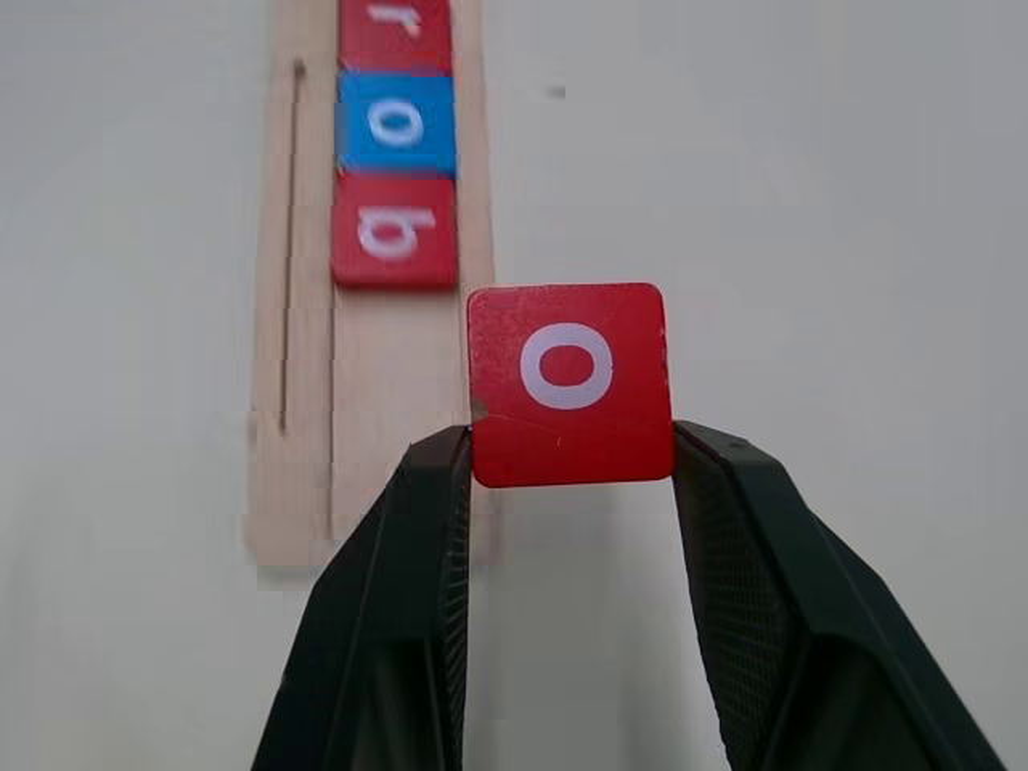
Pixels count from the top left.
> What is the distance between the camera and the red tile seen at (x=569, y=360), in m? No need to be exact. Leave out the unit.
0.10
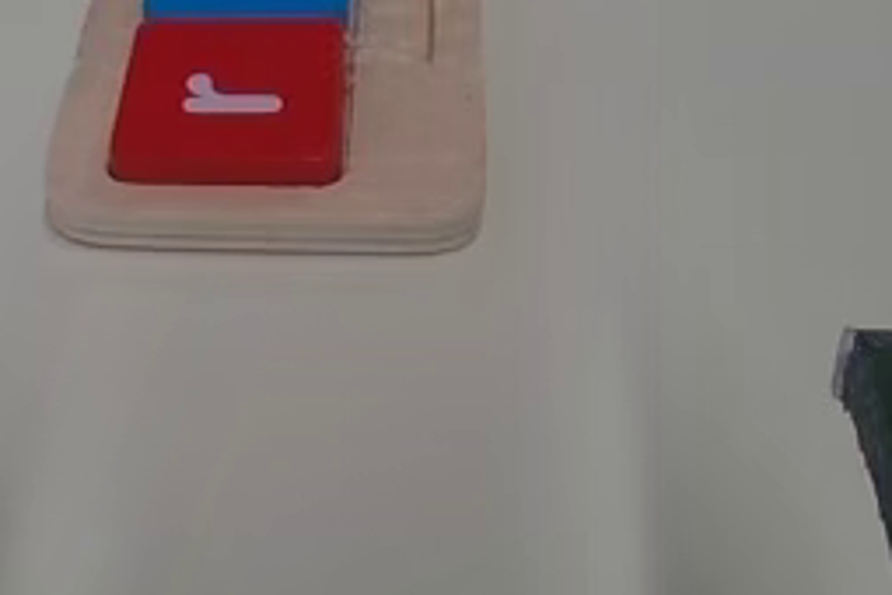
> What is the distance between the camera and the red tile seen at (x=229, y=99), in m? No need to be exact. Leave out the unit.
0.19
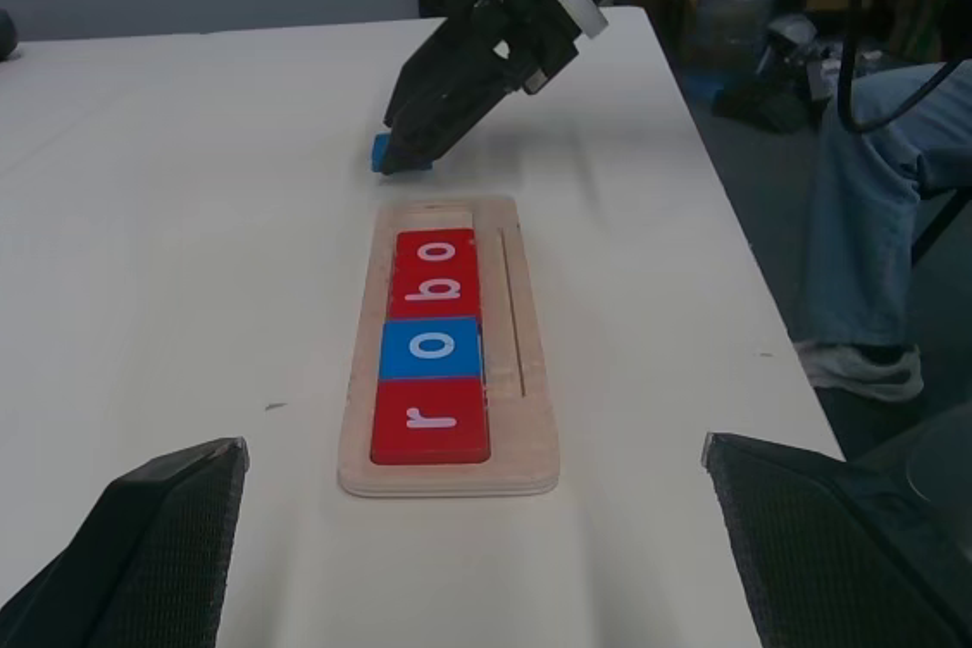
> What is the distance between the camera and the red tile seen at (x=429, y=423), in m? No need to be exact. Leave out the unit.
0.18
